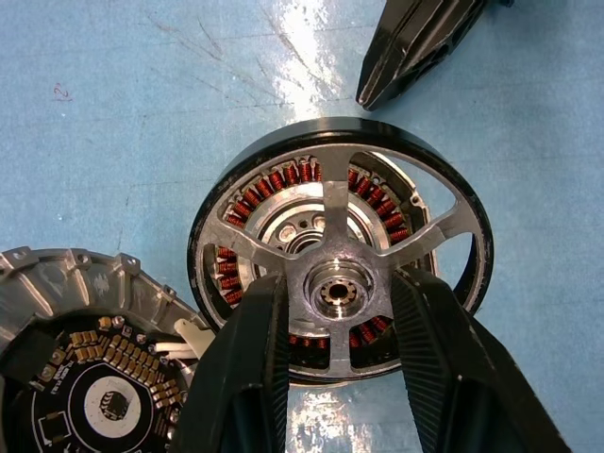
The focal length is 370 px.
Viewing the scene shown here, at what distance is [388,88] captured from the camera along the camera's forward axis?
6.07 inches

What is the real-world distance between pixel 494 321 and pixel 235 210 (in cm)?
13.6

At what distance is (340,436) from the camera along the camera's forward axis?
17.3 centimetres

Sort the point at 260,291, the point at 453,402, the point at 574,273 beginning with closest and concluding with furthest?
the point at 453,402 → the point at 260,291 → the point at 574,273

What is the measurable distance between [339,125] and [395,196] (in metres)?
0.030

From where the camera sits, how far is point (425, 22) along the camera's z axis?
138 millimetres

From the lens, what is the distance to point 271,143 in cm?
8.2

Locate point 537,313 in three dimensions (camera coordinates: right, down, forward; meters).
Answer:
(0.108, 0.039, 0.168)

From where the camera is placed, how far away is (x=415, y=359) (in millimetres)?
76

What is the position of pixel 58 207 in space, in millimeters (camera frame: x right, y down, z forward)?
(-121, -11, 184)

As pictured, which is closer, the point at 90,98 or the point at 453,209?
the point at 453,209

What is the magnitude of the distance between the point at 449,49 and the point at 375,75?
0.033 metres

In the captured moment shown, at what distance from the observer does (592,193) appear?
169 mm

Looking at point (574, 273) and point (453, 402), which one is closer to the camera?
point (453, 402)

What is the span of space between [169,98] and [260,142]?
11.7 cm

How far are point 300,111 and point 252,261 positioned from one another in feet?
0.338

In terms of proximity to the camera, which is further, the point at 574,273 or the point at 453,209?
the point at 574,273

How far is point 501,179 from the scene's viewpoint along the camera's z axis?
17.1 centimetres

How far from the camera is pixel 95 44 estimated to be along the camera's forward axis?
185mm

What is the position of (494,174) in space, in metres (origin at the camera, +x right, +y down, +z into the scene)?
(0.090, -0.026, 0.172)

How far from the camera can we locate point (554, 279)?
168mm

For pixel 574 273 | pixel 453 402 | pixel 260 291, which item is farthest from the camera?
pixel 574 273

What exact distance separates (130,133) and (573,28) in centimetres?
21.7
